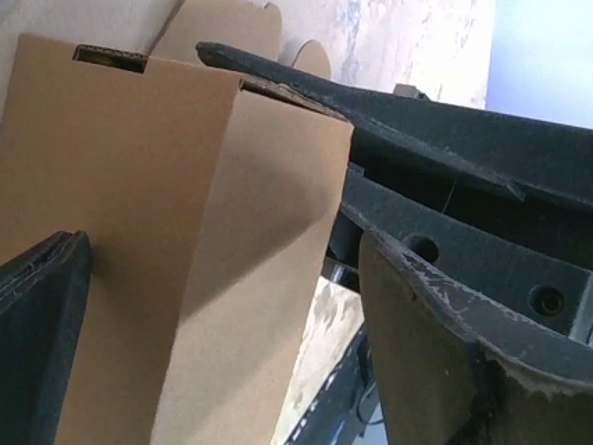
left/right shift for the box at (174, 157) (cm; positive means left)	+1.1
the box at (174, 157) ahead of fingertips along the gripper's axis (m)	0.008
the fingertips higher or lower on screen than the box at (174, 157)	lower
